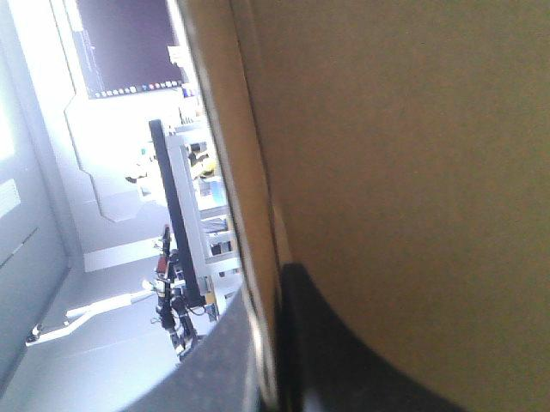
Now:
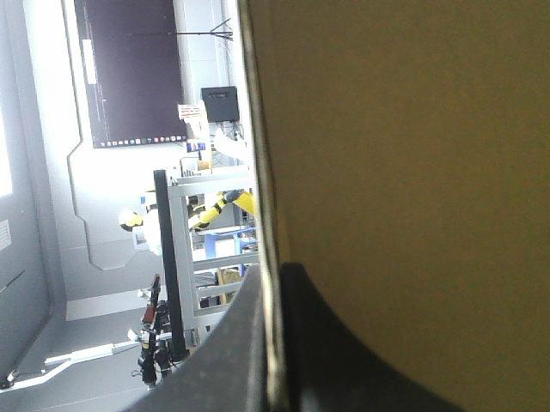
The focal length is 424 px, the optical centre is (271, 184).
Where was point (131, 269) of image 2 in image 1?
[141, 219]
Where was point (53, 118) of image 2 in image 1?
[43, 72]
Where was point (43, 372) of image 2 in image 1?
[66, 324]
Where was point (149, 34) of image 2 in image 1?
out of view
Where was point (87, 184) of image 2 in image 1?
[87, 138]
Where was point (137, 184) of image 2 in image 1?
[136, 135]
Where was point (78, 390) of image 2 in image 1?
[104, 335]
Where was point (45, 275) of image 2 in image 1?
[59, 231]
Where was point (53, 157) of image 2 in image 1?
[49, 112]
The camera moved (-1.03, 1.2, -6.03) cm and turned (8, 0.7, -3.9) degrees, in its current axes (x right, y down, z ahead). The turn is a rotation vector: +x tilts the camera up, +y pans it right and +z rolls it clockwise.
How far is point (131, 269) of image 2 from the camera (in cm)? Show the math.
Same point in image 1: (141, 219)
Lens distortion: small
With the camera's turn undone = (141, 219) rotated by (-8, -0.7, 3.9) degrees = (128, 270)
Disparity in x = 128 − 131 = -3 px, too small to triangulate
Depth by eye ≈ 464.8 cm
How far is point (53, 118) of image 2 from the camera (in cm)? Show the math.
Same point in image 1: (43, 72)
Lens distortion: small
With the camera's turn undone = (43, 72) rotated by (-8, -0.7, 3.9) degrees = (49, 118)
Disparity in x = 49 − 53 = -4 px, too small to triangulate
Depth by eye ≈ 425.0 cm
